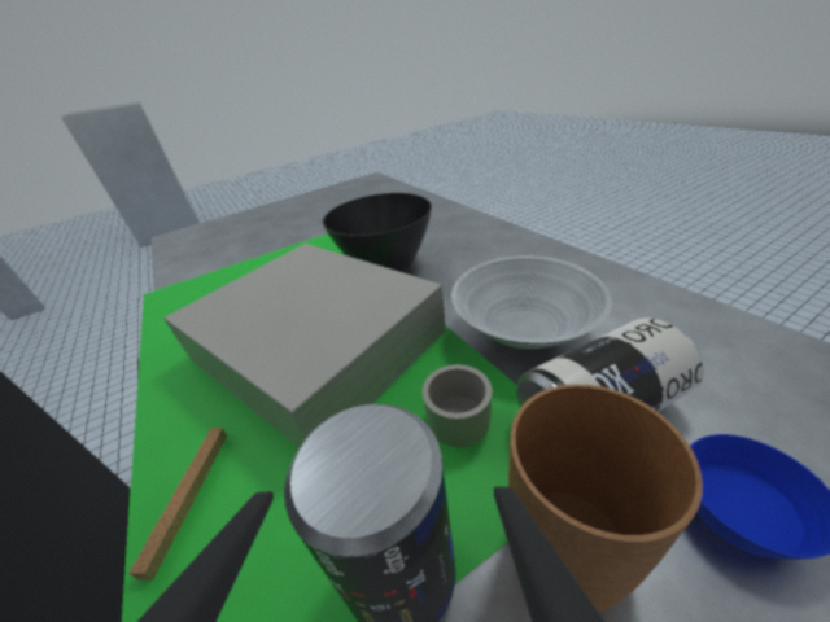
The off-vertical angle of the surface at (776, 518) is 90 degrees.
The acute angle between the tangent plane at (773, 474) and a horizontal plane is 68 degrees.
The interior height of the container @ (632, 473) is 0.100 meters.
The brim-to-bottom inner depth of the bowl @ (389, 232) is 0.075 meters.
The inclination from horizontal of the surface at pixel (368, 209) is 71 degrees.
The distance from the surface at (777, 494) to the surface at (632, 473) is 0.119 meters.
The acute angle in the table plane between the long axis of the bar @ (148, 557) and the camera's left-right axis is 88 degrees.
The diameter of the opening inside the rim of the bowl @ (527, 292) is 0.140 meters.
